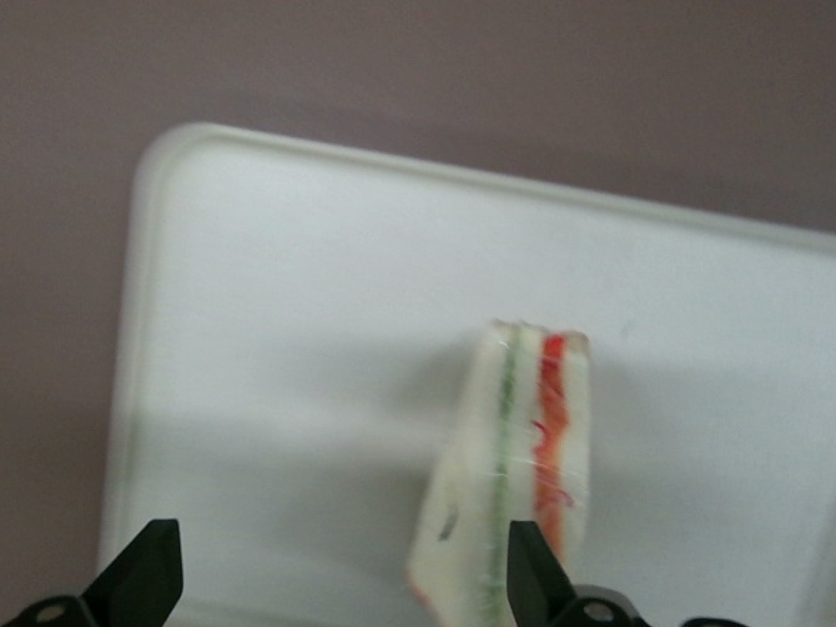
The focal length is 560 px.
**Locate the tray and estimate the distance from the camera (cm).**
<288, 288>, 27.5 centimeters

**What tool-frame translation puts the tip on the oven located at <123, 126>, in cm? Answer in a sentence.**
I don't see any oven in this image.

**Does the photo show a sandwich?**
Yep

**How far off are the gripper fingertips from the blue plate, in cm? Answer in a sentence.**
I can't answer that: there isn't a blue plate in the photo.

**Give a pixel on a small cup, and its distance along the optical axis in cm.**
No small cup in view, so I can't say.

